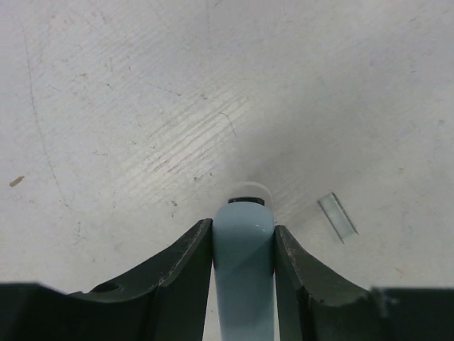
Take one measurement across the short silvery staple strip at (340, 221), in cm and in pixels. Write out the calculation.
True size ≈ 3.5 cm
Opposite edges: (325, 196), (349, 235)
Apparent size = √((349 − 325)² + (235 − 196)²) = 46 px
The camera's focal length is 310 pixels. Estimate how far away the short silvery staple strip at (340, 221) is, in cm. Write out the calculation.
Depth = focal length × true size ÷ apparent size = 310 × 3.5 ÷ 46 = 23.6 cm
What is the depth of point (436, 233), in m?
0.232
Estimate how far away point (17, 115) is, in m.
0.212
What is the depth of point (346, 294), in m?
0.069
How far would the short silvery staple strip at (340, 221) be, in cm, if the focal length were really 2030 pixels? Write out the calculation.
Depth = focal length × true size ÷ apparent size = 2030 × 3.5 ÷ 46 = 154.5 cm
